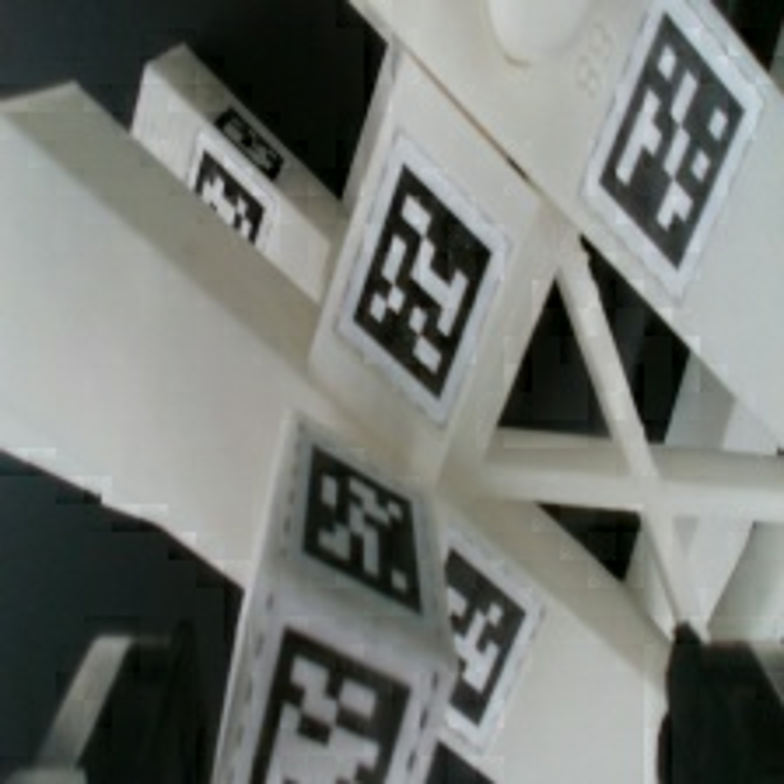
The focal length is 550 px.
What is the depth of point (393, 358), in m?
0.112
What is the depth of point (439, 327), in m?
0.111
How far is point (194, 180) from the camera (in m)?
0.173
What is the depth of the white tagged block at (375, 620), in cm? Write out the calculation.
True size ≈ 3.1 cm
Endpoints: (247, 599), (447, 632)
Size in pixels = sqrt((447 - 247)^2 + (632 - 599)^2) = 203 px
Depth = focal length * true size / size in pixels = 550 * 3.1 / 203 = 8.4 cm
